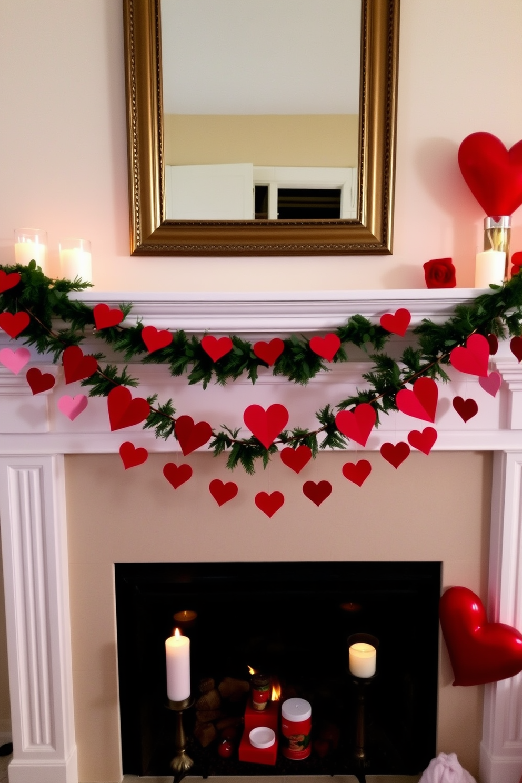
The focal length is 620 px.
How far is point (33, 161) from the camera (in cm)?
151.8
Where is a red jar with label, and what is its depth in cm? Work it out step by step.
Pixel: (295, 729)
Opposite edges: (295, 699), (295, 760)
Size in pixels = 760 − 699 = 61 px
Real size ≈ 16.1 cm
Depth = focal length × real size / size in pixels = 620 × 16.1 / 61 = 163.6 cm
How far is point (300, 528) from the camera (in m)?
1.587
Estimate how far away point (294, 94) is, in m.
1.503
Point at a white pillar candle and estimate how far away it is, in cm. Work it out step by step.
Pixel: (178, 667)
Opposite edges: (177, 628), (178, 701)
Size in pixels = √((178 − 177)² + (701 − 628)²) = 73 px
Real size ≈ 18.0 cm
Depth = focal length × real size / size in pixels = 620 × 18.0 / 73 = 152.9 cm
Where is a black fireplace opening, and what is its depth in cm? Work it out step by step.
Pixel: (285, 651)
Opposite edges: (119, 659), (436, 663)
Size in pixels = √((436 − 119)² + (663 − 659)²) = 317 px
Real size ≈ 84.6 cm
Depth = focal length × real size / size in pixels = 620 × 84.6 / 317 = 165.5 cm
